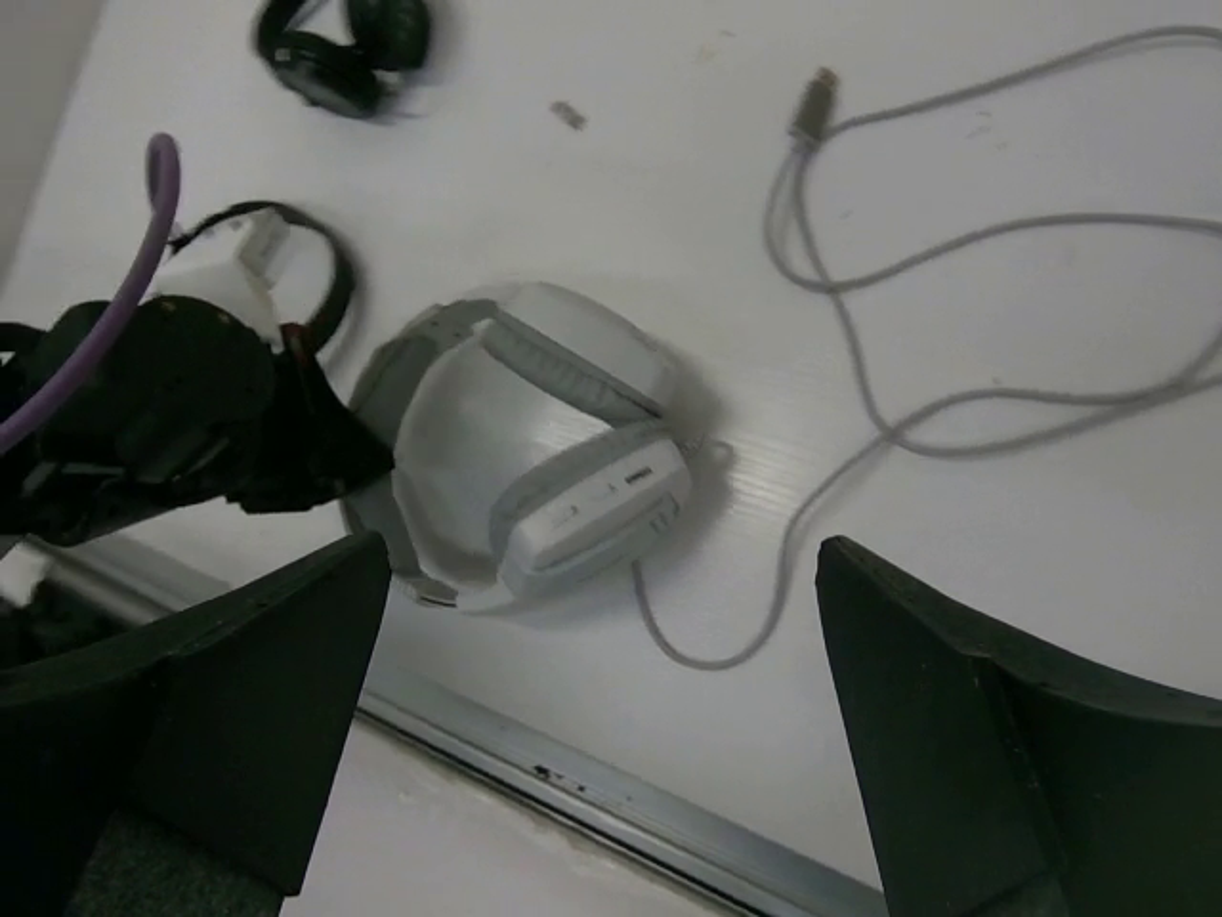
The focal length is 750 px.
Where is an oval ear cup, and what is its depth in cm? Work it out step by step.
Pixel: (392, 29)
Opposite edges: (354, 35), (430, 35)
Span in pixels = 430 − 354 = 76 px
Physical span ≈ 5.5 cm
Depth = focal length × physical span / span in pixels = 750 × 5.5 / 76 = 54.3 cm
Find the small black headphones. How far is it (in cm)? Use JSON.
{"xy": [350, 81], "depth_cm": 52.9}
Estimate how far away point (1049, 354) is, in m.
0.38
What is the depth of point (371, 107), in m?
0.55
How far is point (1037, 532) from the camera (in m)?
0.37
